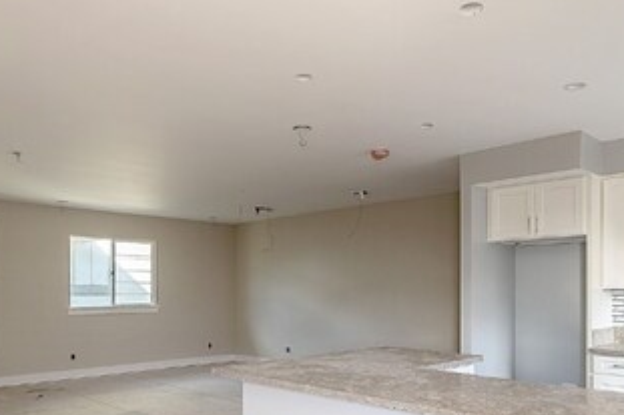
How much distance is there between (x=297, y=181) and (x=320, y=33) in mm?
3615

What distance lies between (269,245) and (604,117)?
20.9 feet

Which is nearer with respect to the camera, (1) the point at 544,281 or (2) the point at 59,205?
(1) the point at 544,281

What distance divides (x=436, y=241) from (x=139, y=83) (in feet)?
15.6

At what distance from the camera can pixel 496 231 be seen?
481 centimetres

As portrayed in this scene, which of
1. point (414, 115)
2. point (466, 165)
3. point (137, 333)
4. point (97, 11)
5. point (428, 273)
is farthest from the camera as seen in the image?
point (137, 333)

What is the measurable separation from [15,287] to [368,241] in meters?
5.08

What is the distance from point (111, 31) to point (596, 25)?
2320 mm

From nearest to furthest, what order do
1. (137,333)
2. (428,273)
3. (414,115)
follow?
(414,115) → (428,273) → (137,333)

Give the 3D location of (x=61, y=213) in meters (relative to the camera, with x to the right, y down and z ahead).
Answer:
(-3.73, 0.15, 8.25)

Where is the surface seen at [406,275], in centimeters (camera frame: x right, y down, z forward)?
(133, 99, 749)

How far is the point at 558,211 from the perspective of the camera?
14.8 ft

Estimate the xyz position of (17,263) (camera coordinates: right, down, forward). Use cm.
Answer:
(-416, 84, 772)

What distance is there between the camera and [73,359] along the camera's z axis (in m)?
8.03

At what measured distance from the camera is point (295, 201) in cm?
781

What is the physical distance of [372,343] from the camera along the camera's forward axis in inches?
305

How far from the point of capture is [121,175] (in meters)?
6.06

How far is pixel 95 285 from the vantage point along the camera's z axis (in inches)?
337

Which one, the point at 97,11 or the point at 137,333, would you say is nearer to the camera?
the point at 97,11

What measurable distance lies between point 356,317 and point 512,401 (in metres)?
6.02

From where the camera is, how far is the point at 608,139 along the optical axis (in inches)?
178

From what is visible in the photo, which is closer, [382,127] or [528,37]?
[528,37]

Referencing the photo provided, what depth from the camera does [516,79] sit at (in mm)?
3343
